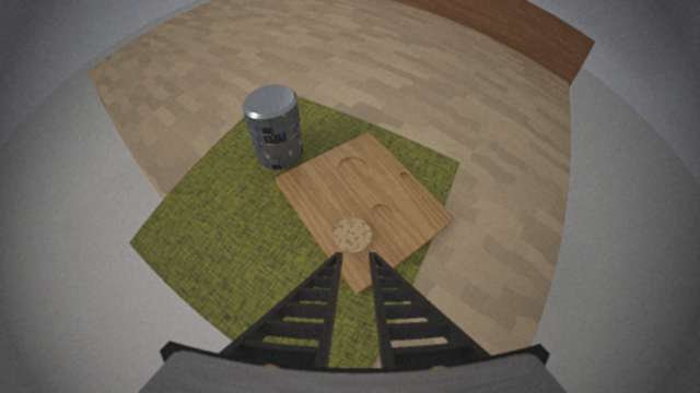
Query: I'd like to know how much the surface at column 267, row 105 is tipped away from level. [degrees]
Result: 0 degrees
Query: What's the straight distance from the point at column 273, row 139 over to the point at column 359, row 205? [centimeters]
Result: 14 centimetres
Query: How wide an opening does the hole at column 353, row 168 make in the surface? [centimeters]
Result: 5 centimetres
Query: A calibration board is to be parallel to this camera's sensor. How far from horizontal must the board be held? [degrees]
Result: 32 degrees
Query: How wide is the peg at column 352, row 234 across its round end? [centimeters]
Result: 5 centimetres
